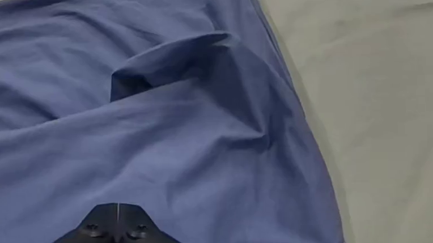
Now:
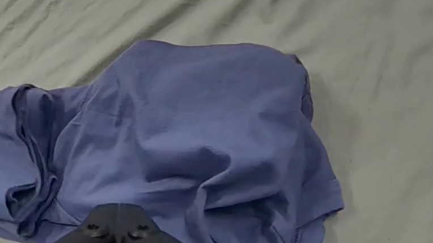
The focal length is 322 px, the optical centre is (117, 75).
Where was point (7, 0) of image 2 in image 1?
out of view
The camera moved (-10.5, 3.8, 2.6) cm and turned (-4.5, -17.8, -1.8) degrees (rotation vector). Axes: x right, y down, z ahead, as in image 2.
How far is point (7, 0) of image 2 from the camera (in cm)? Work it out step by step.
Same point in image 1: out of view, so can't triangulate
Depth by eye ≈ 51.0 cm
